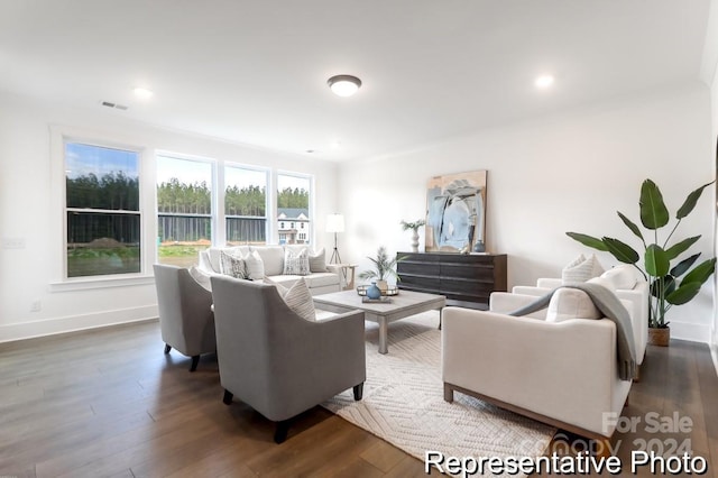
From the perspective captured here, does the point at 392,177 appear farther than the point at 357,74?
Yes

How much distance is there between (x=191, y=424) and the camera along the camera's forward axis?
80.4 inches

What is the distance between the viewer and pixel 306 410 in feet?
6.57

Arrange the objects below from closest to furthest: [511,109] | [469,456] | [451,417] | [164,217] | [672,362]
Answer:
[469,456], [451,417], [672,362], [511,109], [164,217]

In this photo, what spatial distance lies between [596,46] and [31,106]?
19.1 ft

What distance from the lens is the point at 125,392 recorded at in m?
2.48

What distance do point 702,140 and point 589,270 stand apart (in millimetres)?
2224

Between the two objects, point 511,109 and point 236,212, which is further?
point 236,212

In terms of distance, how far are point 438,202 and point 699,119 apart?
3.14 m

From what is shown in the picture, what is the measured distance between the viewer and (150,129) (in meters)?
4.84

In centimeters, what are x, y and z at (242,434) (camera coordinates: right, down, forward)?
(-65, 110, 193)

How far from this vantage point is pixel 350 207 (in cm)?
723

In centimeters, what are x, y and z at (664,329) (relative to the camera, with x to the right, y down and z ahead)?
(309, 91, 347)

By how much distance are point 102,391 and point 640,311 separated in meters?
4.14

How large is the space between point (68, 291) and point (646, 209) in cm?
652

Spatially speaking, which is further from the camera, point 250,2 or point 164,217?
point 164,217

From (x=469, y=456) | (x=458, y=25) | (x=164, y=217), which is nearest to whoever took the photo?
(x=469, y=456)

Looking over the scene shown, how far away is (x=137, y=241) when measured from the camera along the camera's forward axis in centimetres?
482

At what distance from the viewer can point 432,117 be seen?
15.0ft

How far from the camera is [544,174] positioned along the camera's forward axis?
15.3ft

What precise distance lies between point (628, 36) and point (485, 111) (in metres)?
1.75

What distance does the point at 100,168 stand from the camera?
4512 millimetres

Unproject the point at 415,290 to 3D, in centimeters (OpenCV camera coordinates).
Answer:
(92, 83, 555)
